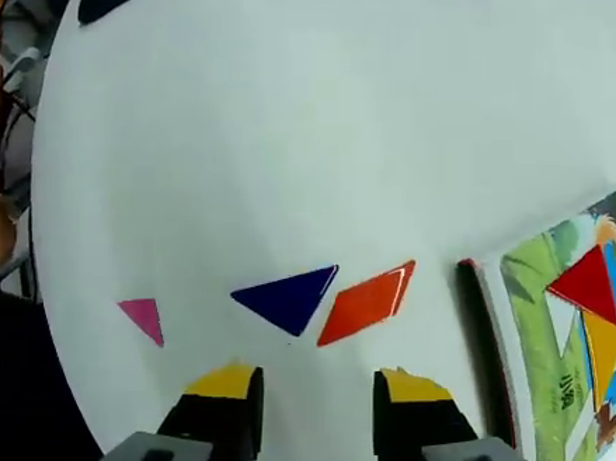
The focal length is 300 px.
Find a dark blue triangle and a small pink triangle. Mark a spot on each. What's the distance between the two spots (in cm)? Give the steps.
Dark blue triangle: pixel (286, 301), depth ≈ 15.0 cm
Small pink triangle: pixel (142, 314), depth ≈ 15.1 cm
Offset across the image ≈ 9.0 cm
Depth offset = 15.1 - 15.0 = 0.1 cm
Straight-line distance = √(offset across the image² + depth offset²) = √(9.0² + 0.1²) = 9.0 cm
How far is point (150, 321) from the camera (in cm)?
15.0
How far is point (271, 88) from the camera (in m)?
0.17
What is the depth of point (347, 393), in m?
0.14
